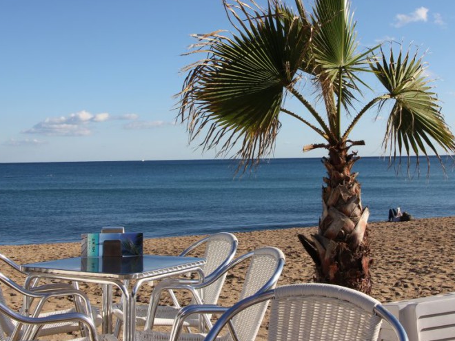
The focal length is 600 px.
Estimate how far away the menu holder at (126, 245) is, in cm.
340.0
